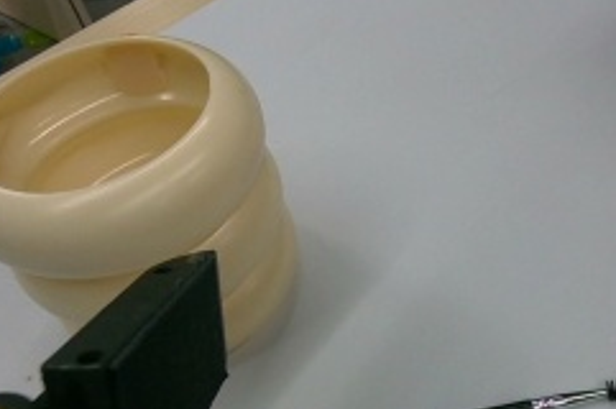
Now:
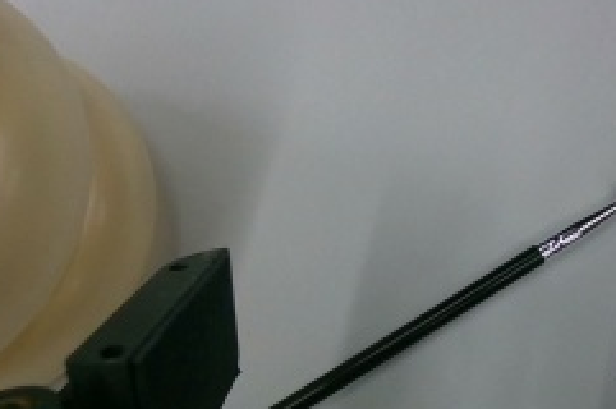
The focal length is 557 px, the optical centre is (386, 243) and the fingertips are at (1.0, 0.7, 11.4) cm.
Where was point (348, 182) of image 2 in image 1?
[416, 318]
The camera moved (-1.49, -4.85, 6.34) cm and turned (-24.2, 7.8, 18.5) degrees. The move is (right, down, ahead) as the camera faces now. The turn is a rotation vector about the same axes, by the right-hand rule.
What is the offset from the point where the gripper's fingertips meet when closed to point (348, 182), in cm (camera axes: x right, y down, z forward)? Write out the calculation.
Same point in image 1: (416, 318)
Lens distortion: small
Without the rotation = (416, 318) rotated by (24.2, -7.8, -18.5) degrees = (324, 80)
Parallax in y = 80 - 182 = -102 px
Pixels from centre = 80 - 243 = -163 px
Depth = (focal length * move down - pixels from centre * move ahead) / parallax = (557 * (-4.85) - (-163) * 6.34) / (-102) = (-2701.45 - (-1033.42)) / (-102) = -1668.03 / (-102) = 16.4 cm
Right of the camera = (x - centre x) * depth / focal length = (348 - 386) * 16.4 / 557 = -1.1 cm
Down from the camera = (y - centre y) * depth / focal length = (182 - 243) * 16.4 / 557 = -1.8 cm
From the fingertips = (right, down, depth) - fingertips = (-1.1, -1.8, 16.4) - (1.0, 0.7, 11.4) = (-2.1, -2.5, 5.0) cm
Between the fingers? no
